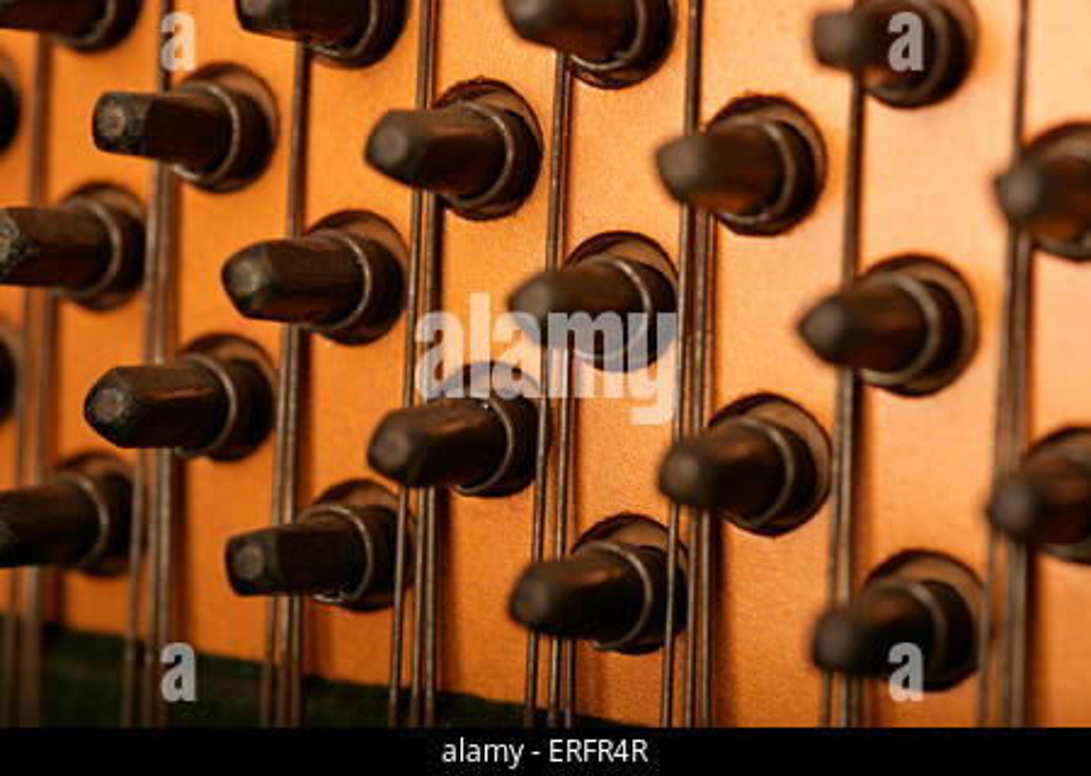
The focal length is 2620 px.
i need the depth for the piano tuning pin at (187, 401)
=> Around 248 mm
